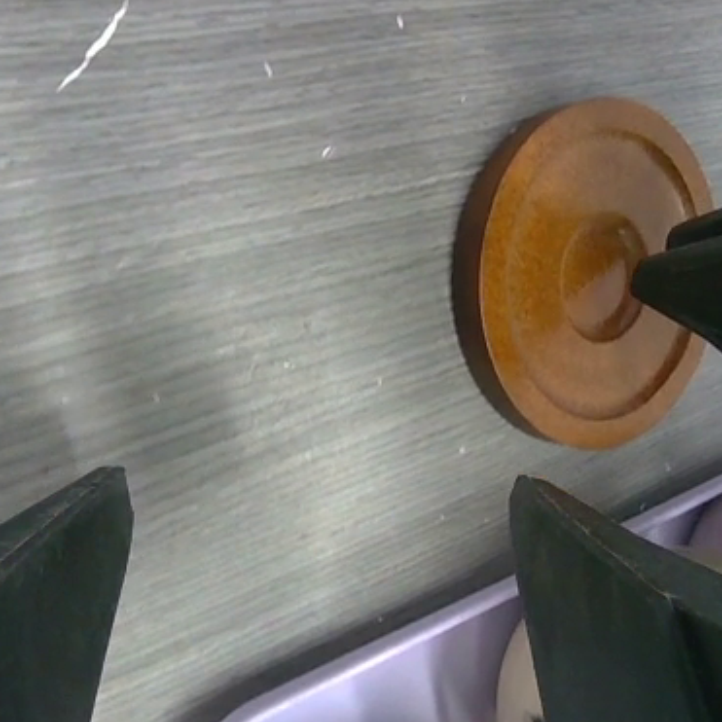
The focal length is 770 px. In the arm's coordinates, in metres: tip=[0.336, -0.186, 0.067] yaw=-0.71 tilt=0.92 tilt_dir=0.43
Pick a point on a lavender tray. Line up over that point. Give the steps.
Lavender tray: at (403, 703)
Where the gripper would land: (221, 452)
Offset right in the picture ≈ 0.059 m
Offset up in the picture ≈ -0.080 m
Picture right, in the arm's axes = (cos(yaw), sin(yaw)) = (cos(-0.71), sin(-0.71)) = (0.758, -0.652)
Picture up, in the arm's axes = (-sin(yaw), cos(yaw)) = (0.652, 0.758)
Move = offset right × picture right + offset up × picture up = 0.059 × (0.758, -0.652) + (-0.080) × (0.652, 0.758) = (-0.007, -0.099) m
Target = tip + move = (0.336, -0.186) + (-0.007, -0.099) = (0.329, -0.285) m
Length of the move = √((-0.007)² + (-0.099)²) = 0.099 m
Already lined up (within 0.02 m)? 0.099 ≥ 0.02, so no
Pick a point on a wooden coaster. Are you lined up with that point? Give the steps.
Wooden coaster: at (582, 193)
Where the gripper would land: (221, 452)
Offset right in the picture ≈ 0.111 m
Offset up in the picture ≈ 0.075 m
Picture right, in the arm's axes = (cos(yaw), sin(yaw)) = (cos(-0.71), sin(-0.71)) = (0.758, -0.652)
Picture up, in the arm's axes = (-sin(yaw), cos(yaw)) = (0.652, 0.758)
Move = offset right × picture right + offset up × picture up = 0.111 × (0.758, -0.652) + 0.075 × (0.652, 0.758) = (0.133, -0.016) m
Target = tip + move = (0.336, -0.186) + (0.133, -0.016) = (0.469, -0.202) m
Length of the move = √(0.133² + (-0.016)²) = 0.134 m
Lined up (within 0.02 m)? 0.134 ≥ 0.02, so no
